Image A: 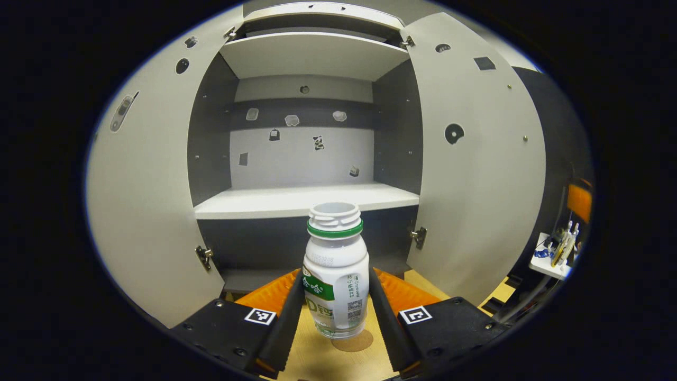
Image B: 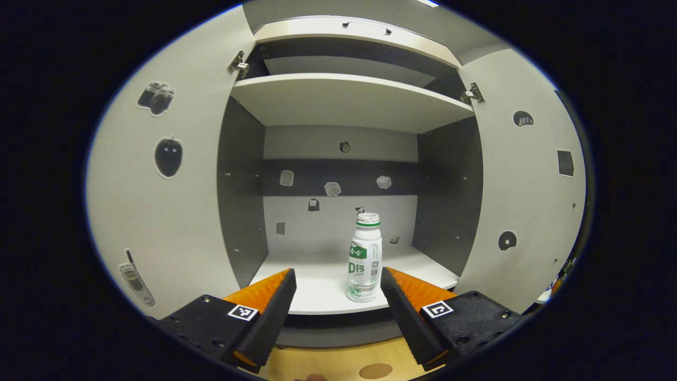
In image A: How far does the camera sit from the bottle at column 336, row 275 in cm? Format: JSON {"answer_cm": 9.5}
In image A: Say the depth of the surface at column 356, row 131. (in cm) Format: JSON {"answer_cm": 55.7}
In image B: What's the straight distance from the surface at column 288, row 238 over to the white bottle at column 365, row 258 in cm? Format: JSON {"answer_cm": 31.5}
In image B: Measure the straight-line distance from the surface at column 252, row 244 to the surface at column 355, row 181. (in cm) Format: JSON {"answer_cm": 34.6}
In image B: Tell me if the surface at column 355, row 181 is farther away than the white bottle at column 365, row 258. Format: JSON {"answer": true}
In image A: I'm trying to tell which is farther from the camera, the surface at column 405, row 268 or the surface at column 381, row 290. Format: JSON {"answer": "surface at column 405, row 268"}
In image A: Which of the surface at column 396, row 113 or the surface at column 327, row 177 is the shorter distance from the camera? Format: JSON {"answer": "surface at column 396, row 113"}
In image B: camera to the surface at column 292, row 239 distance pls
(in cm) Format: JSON {"answer_cm": 49.0}
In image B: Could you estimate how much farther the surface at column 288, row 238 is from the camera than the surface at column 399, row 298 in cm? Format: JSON {"answer_cm": 40.0}
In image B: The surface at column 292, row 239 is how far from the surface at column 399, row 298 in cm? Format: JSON {"answer_cm": 44.9}
